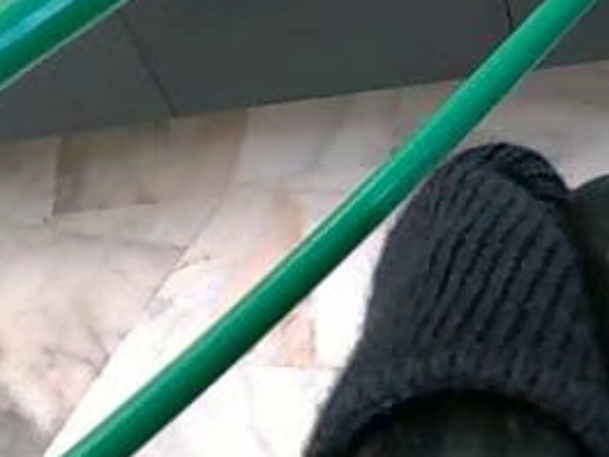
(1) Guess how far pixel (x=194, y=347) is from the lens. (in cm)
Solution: Approximately 9.8 cm.
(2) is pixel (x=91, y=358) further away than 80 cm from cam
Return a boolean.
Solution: True
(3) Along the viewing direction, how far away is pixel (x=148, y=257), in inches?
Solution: About 48.1 in from the camera.
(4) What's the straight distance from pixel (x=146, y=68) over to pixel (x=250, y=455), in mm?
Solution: Looks like 400 mm.
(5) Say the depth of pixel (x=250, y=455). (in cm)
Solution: Somewhere near 94.4 cm.
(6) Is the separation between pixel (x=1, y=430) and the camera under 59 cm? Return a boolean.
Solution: False
